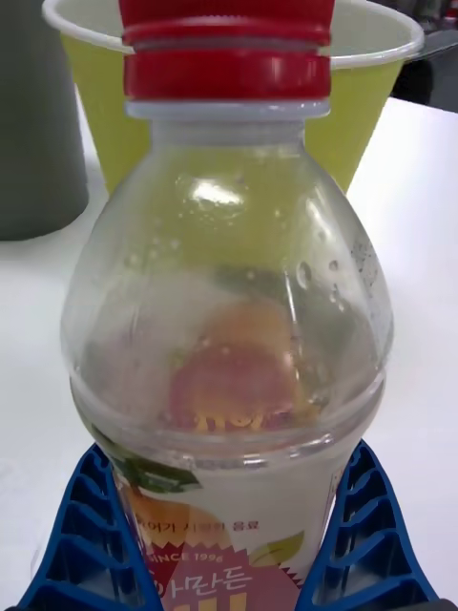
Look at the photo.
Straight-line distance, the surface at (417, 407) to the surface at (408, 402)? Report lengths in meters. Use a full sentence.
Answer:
The vector from the surface at (417, 407) to the surface at (408, 402) has a length of 0.007 m.
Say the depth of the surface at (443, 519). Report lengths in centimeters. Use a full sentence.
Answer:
Along the camera's viewing axis, the surface at (443, 519) is 24.0 cm out.
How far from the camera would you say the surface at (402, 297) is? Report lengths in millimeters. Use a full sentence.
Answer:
Measured from the camera, the surface at (402, 297) is 370 mm away.
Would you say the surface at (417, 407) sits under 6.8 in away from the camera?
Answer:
no
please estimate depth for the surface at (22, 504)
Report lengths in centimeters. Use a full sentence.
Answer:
Relative to the camera, the surface at (22, 504) sits at a depth of 23.1 cm.
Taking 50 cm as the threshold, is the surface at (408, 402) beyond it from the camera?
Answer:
no
